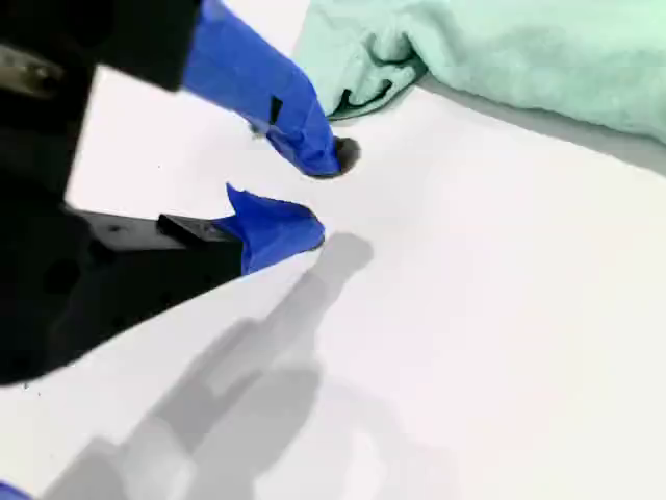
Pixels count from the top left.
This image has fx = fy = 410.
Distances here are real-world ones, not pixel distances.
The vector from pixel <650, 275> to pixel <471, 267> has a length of 4.3 cm.
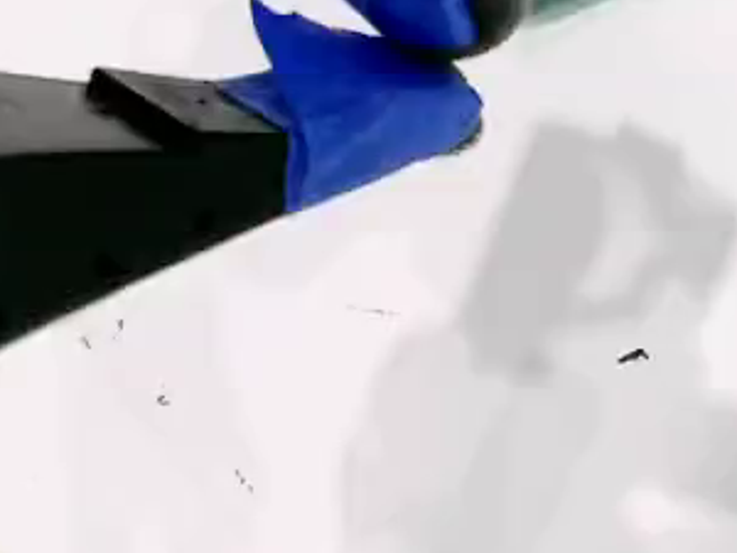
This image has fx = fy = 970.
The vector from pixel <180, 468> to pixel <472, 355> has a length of 8.9 cm.
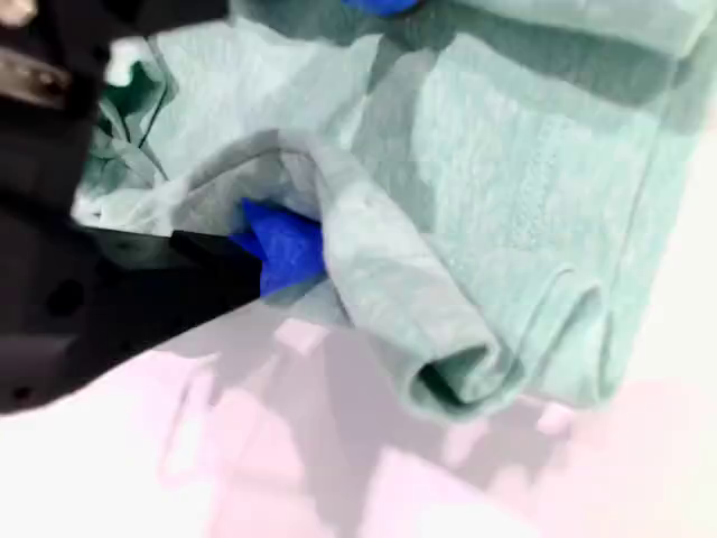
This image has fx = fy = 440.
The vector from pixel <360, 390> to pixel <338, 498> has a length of 2.6 cm.
